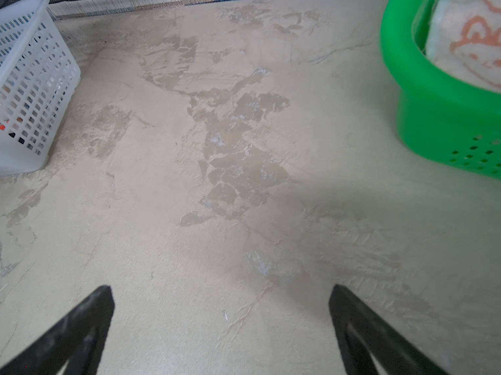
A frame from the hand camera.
Suppose a camera move to centre the orange cartoon towel near column 484, row 44 is too large. Which side of centre will the orange cartoon towel near column 484, row 44 end up on, left or right?
a: right
b: left

b

Suppose the planner flips the frame vertically. Which side, left or right, holds the orange cartoon towel near column 484, row 44?
a: left
b: right

b

Drag the green basket near column 475, row 125 horizontally toward the nearest side edge of the frame. Which of its sides is at the front, left or right?
a: left
b: right

b

